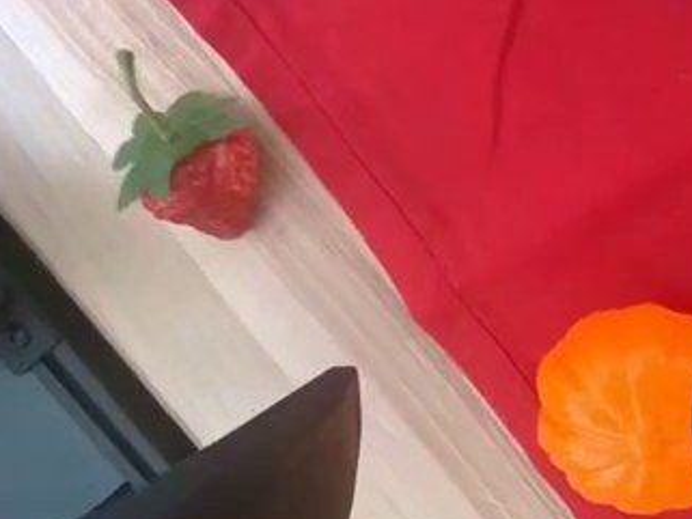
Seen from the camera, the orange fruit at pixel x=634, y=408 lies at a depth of 6in.
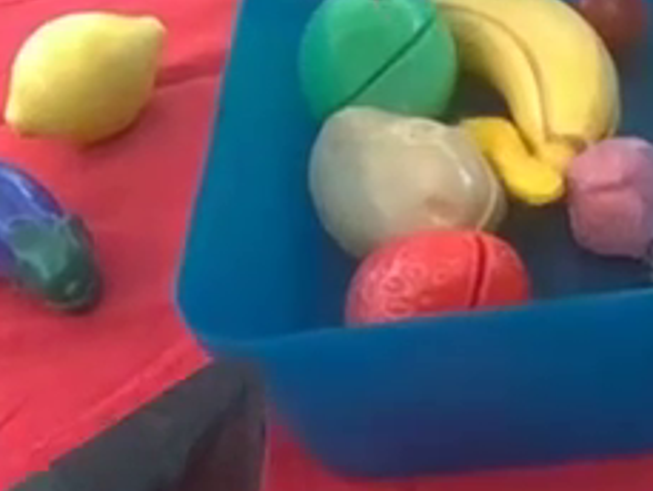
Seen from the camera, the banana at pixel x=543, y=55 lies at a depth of 10in.
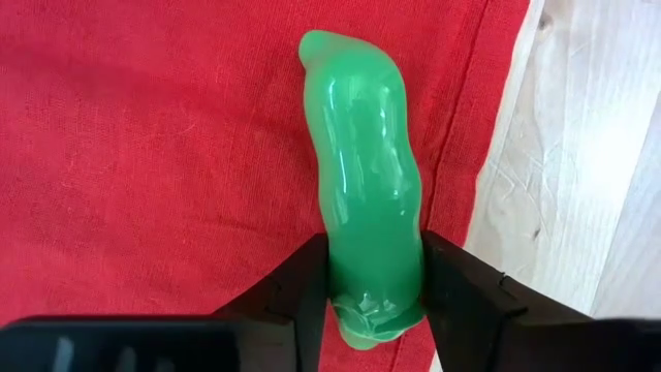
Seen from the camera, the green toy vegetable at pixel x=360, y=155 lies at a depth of 3in.
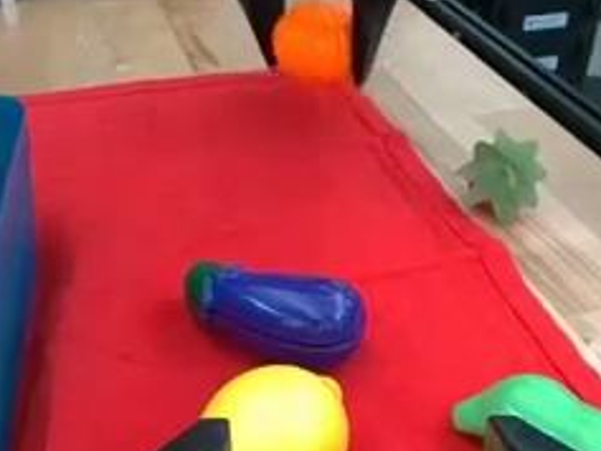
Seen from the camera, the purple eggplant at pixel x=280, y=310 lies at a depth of 11in.
